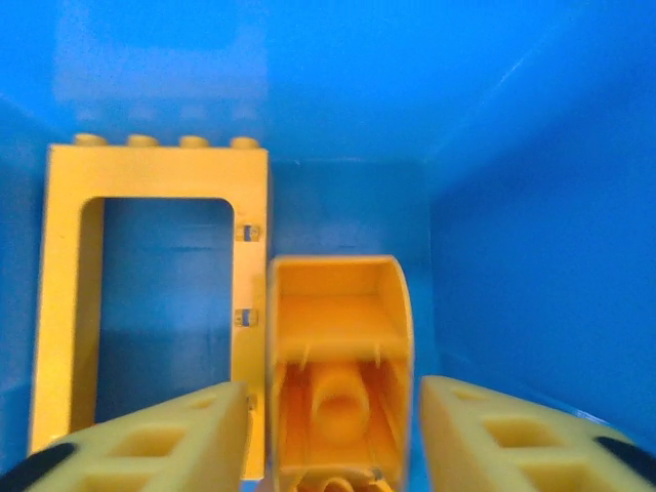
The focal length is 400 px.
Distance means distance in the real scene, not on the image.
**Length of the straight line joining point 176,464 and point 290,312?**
roughly 5.6 cm

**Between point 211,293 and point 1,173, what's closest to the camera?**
point 1,173

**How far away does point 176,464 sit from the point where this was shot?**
roughly 5.8 cm

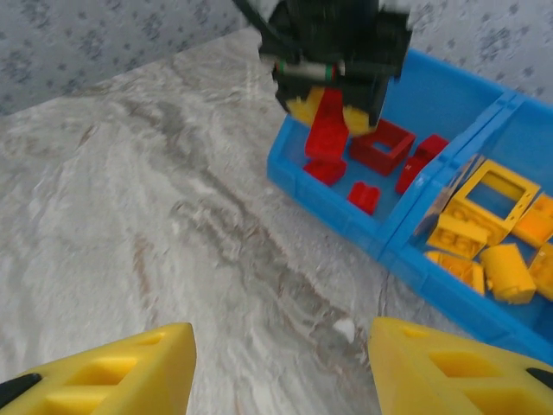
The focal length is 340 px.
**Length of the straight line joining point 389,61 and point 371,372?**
roughly 23.8 cm

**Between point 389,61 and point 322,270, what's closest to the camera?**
point 389,61

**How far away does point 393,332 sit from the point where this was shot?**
roughly 7.9 cm

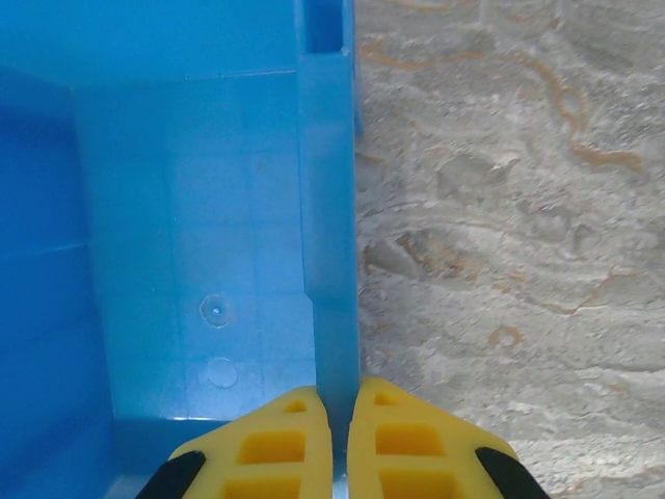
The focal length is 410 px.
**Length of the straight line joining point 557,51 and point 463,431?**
roughly 17.2 cm

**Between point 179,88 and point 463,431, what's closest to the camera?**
point 463,431

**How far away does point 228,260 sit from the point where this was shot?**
roughly 19.2 cm

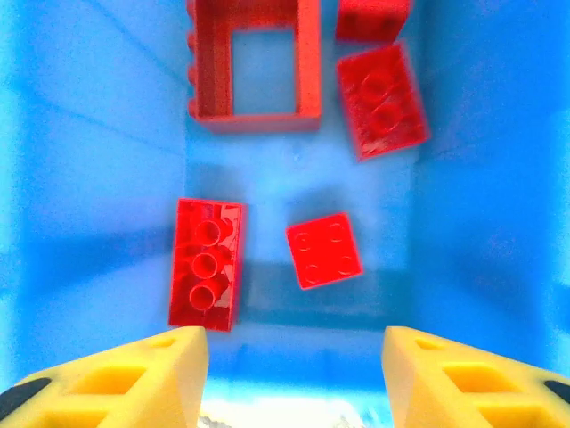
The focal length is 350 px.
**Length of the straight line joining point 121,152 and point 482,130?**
roughly 13.5 cm

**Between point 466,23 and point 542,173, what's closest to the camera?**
point 542,173

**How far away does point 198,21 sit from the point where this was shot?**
roughly 16.1 cm

